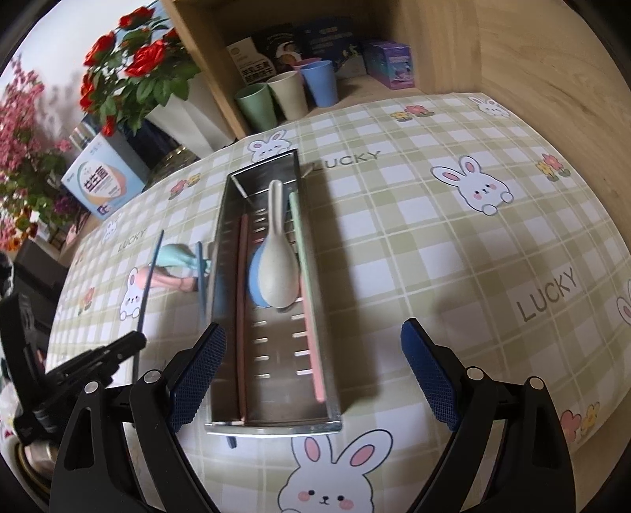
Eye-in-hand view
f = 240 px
Query: I need the actual distance from the blue spoon near [254, 276] to the point at [376, 109], not the on-screen one.
Result: about 14.4 inches
Query: How far does the blue spoon near [254, 276] lie from the point of view of this shot?
Result: about 8.4 inches
Query: What's the distance to the cream spoon near [278, 272] from the camera position?
Result: about 8.1 inches
